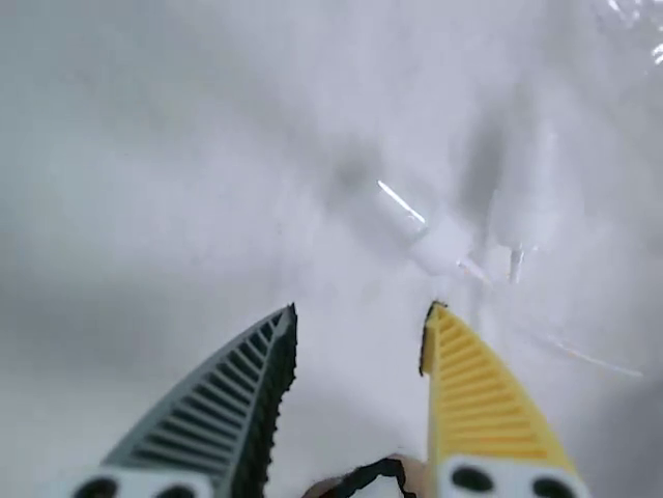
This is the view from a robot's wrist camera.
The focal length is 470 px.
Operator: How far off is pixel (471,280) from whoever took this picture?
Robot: 18.4 centimetres
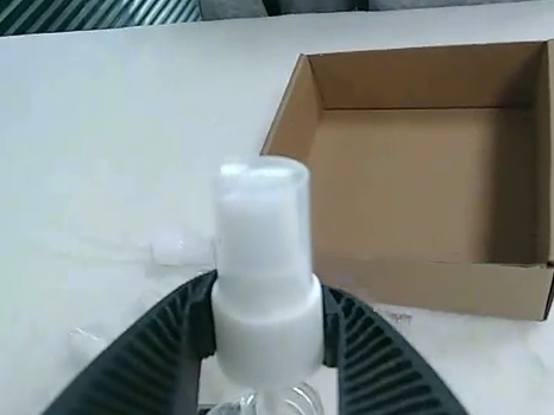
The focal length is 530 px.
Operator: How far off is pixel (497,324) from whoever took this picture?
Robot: 25.8 centimetres
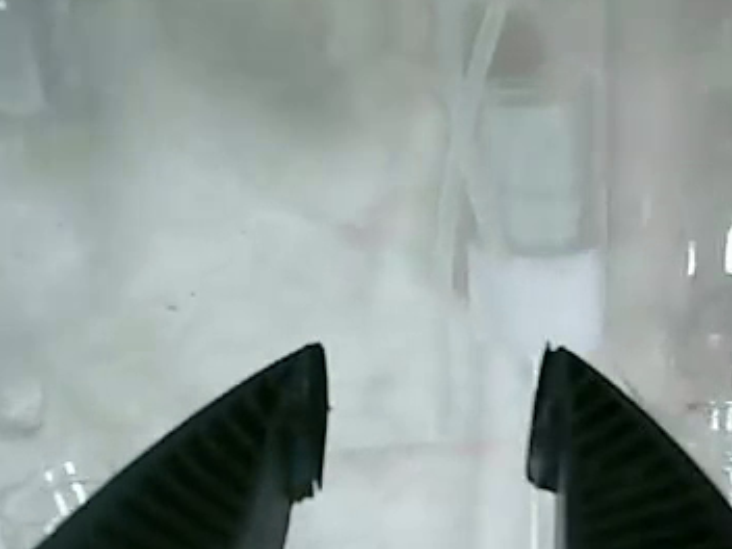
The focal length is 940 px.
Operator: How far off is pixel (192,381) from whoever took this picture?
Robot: 16.9 centimetres
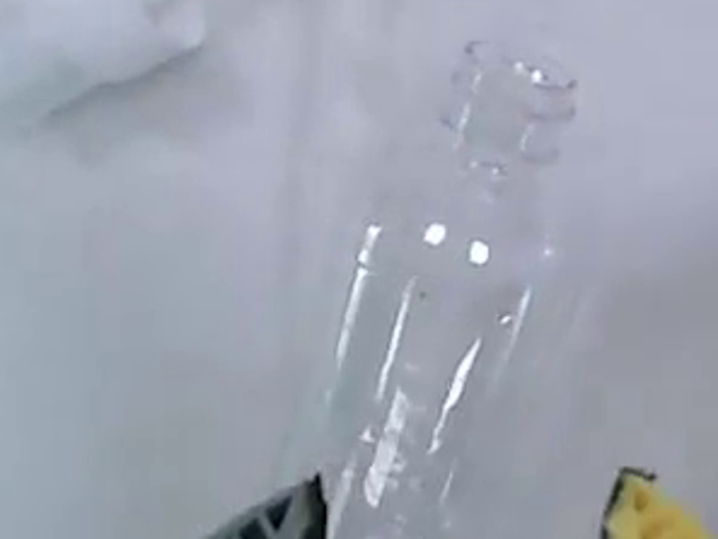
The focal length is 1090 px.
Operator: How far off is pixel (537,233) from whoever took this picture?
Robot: 20.4 centimetres
